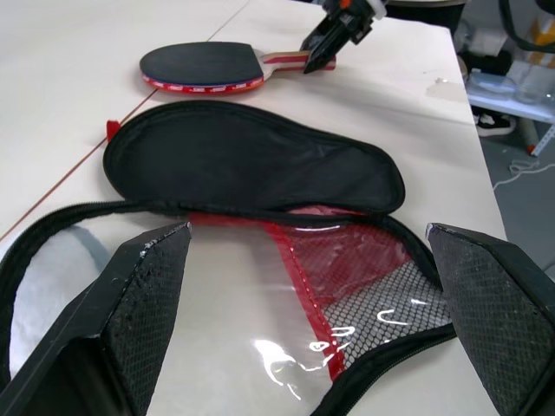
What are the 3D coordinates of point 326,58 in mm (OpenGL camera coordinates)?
(61, 194, -433)

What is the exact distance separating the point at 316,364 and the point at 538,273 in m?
0.162

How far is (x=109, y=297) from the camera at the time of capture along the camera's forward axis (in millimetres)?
61

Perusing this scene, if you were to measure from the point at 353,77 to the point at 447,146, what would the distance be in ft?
0.527

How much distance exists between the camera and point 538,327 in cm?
6.0

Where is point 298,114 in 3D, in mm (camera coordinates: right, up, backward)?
(22, 106, -379)

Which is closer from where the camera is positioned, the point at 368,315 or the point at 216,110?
the point at 368,315

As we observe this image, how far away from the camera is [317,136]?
34.3cm

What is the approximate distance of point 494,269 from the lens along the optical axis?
2.80 inches

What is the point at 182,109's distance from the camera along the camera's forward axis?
13.90 inches

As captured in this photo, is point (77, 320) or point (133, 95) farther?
point (133, 95)

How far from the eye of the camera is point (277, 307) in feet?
0.744

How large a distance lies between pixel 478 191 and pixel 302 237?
18.5 centimetres

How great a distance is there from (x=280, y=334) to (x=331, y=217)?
0.324ft

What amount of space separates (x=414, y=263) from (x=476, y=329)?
0.189 metres

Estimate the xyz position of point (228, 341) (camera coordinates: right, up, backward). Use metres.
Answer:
(-0.031, -0.081, -0.209)

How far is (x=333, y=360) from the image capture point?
0.665 feet

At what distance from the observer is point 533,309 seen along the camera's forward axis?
0.060m

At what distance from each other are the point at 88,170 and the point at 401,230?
0.862 ft

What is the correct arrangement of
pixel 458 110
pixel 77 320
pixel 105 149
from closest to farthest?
pixel 77 320 < pixel 105 149 < pixel 458 110

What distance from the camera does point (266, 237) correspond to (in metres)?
0.261

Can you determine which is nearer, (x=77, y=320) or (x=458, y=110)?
(x=77, y=320)

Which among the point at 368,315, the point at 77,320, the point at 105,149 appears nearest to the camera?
the point at 77,320
